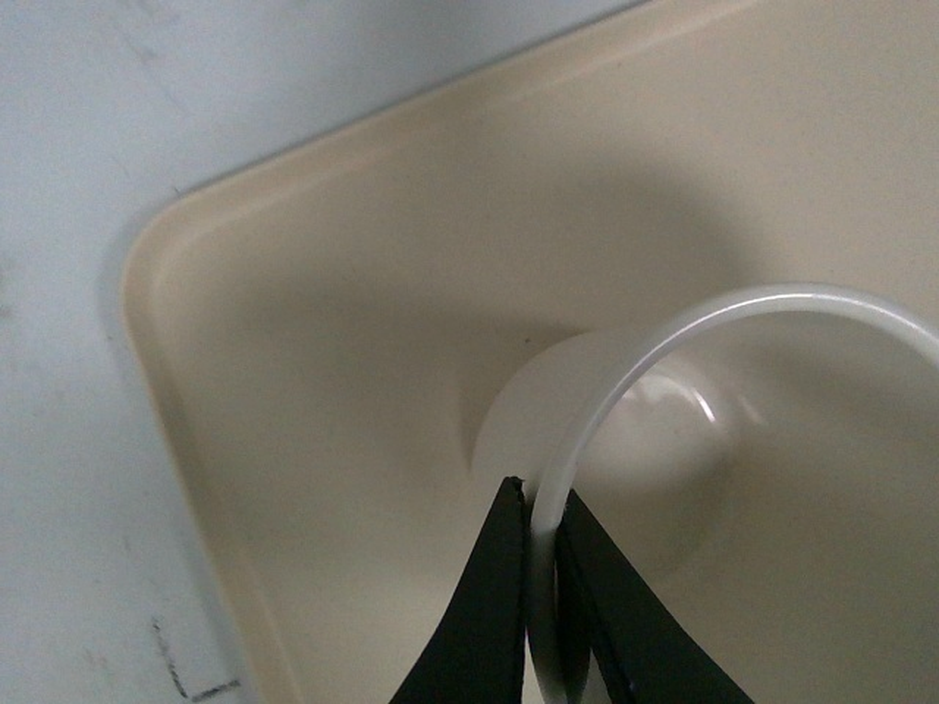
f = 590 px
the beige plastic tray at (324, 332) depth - 18.8 cm
